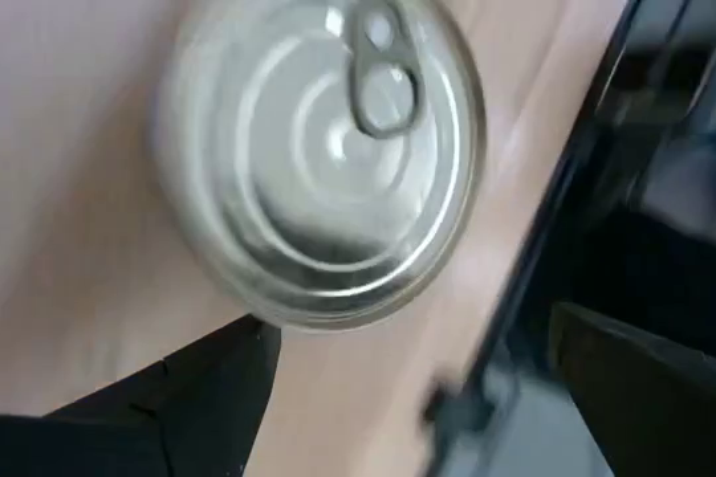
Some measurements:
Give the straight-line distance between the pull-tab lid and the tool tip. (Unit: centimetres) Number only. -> 5.9
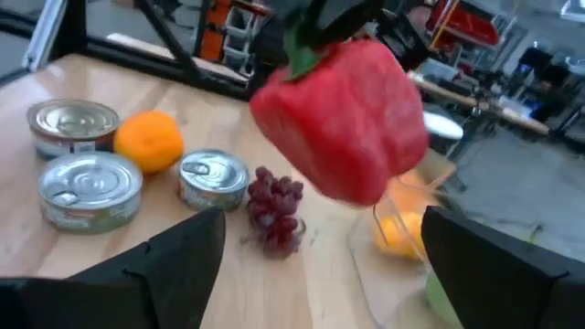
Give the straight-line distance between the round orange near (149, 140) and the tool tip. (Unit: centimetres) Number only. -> 28.2
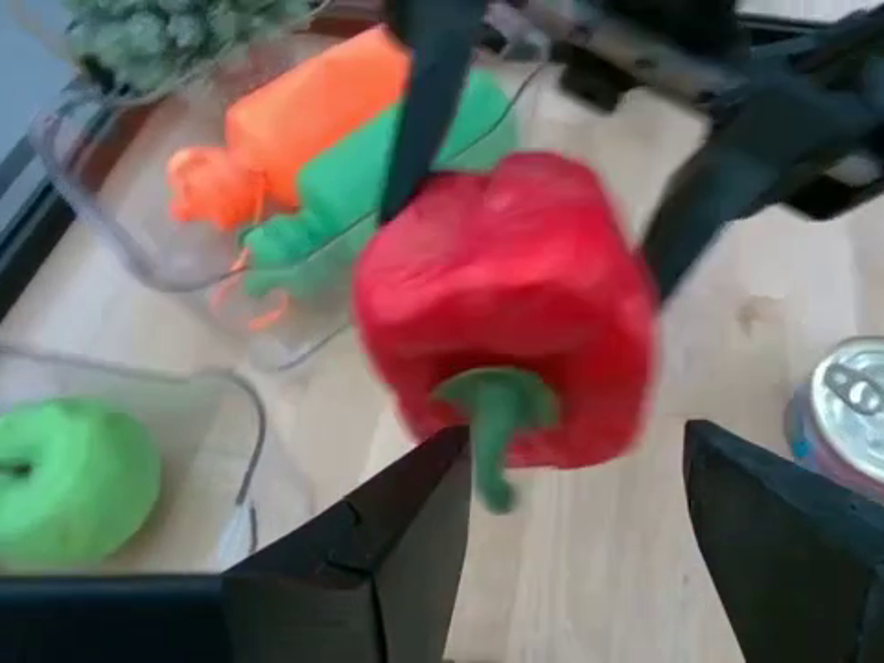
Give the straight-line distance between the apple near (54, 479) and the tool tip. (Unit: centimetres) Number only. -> 25.3
